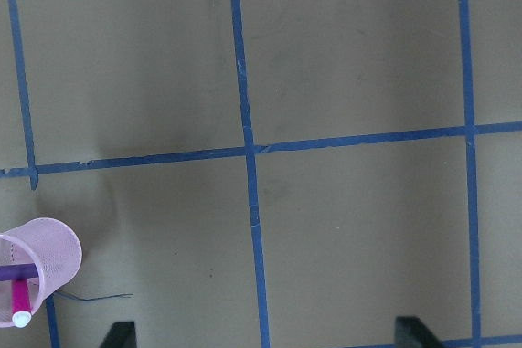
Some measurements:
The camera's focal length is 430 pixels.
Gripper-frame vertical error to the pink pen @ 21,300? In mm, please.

down by 81

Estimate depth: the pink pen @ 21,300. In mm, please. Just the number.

385

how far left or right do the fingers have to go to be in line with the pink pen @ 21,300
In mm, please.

left by 203

